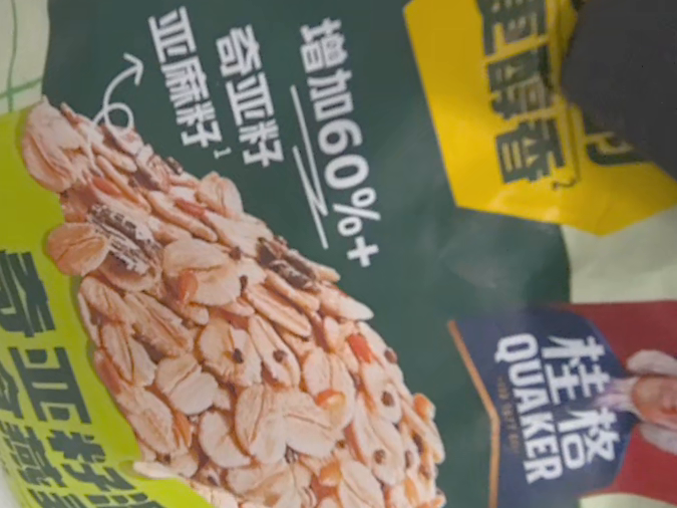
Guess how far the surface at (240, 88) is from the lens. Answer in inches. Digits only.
4.2

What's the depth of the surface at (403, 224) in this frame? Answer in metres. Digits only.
0.108

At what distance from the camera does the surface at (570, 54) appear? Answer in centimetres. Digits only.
9.6

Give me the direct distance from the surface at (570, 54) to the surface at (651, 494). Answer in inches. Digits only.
2.2

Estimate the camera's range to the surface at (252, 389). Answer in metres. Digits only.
0.120

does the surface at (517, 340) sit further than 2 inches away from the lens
yes

